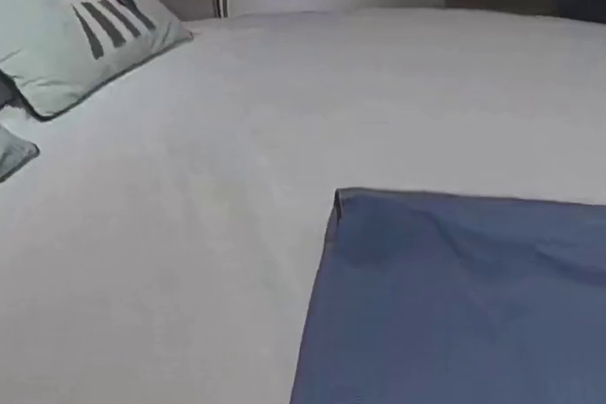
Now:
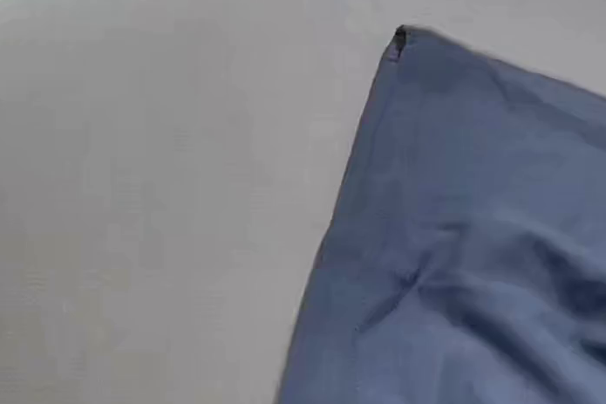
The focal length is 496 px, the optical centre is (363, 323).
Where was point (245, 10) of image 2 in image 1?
[89, 341]
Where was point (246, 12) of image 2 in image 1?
[89, 348]
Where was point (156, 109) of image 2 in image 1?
out of view
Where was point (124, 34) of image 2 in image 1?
out of view
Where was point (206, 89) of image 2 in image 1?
out of view
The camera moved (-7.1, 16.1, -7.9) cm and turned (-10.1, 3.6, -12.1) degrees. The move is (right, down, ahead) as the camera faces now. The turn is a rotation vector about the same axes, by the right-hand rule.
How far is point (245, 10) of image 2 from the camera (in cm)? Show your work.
In image 1: (89, 341)
Lens distortion: too large to triangulate
Depth by eye ≈ 30.4 cm
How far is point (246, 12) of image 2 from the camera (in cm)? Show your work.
In image 1: (89, 348)
Lens distortion: too large to triangulate
Depth by eye ≈ 30.1 cm
